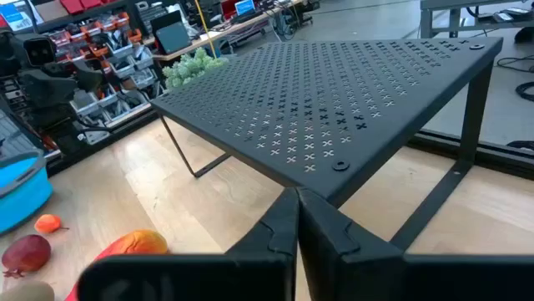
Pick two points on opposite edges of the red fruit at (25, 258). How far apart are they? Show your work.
True size: about 4.6 cm
Edges: (18, 240), (31, 271)
Size in pixels = sqrt((31 - 18)^2 + (271 - 240)^2) = 34 px
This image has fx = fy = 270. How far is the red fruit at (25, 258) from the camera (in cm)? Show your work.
Distance from the camera = focal length * true size / size in pixels = 270 * 4.6 / 34 = 36.5 cm
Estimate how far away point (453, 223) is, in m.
0.242
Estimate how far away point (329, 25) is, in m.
4.348
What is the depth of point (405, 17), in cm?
364.2
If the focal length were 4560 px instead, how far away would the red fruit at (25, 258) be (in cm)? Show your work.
Distance from the camera = focal length * true size / size in pixels = 4560 * 4.6 / 34 = 616.9 cm
